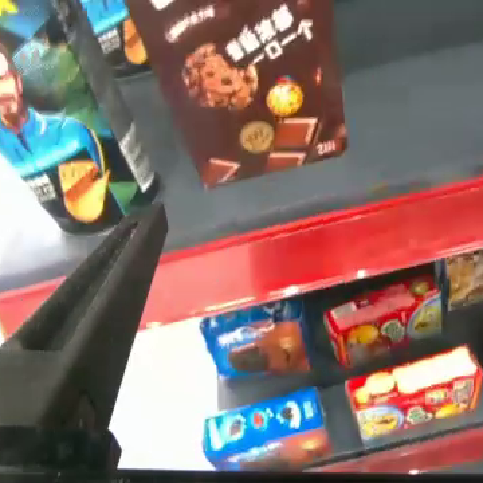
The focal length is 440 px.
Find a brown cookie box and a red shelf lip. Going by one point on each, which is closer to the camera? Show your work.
Brown cookie box: at (231, 47), depth ≈ 19.8 cm
Red shelf lip: at (277, 262), depth ≈ 22.9 cm
Compare the depths: 19.8 < 22.9
Closer: brown cookie box
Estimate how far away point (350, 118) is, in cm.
27.2
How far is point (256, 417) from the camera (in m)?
0.469
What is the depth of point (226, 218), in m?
0.228
